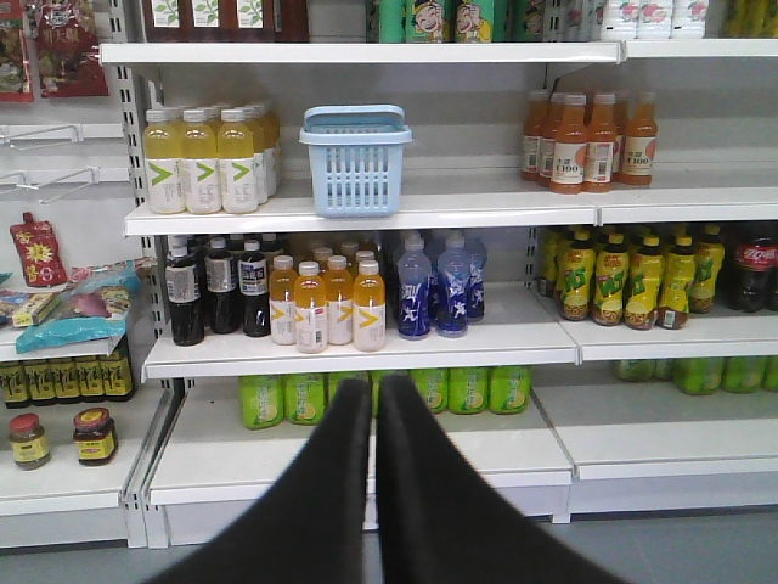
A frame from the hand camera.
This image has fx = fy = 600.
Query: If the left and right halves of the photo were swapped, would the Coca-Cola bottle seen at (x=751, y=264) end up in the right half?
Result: no
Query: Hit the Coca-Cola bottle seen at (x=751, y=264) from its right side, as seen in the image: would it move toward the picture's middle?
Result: yes
